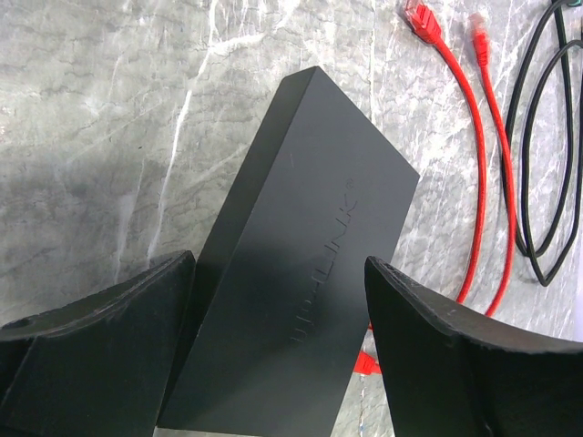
### OK, so which way does the small red connector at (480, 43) need to be slid to line up with the gripper, left or right in this view? Answer in JSON.
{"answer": "left"}

### Which way — right or left — should the gripper move to back off from the red plug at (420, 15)? Answer in JSON.
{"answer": "left"}

